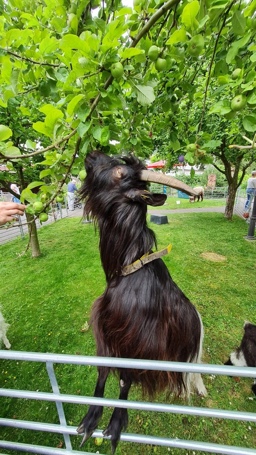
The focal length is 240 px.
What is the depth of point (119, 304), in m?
1.02
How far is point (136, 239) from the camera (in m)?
1.04
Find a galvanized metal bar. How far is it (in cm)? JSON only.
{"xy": [58, 402], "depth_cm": 87.4}
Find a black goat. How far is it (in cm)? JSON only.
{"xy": [139, 293], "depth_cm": 100.4}
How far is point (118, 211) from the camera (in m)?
1.02
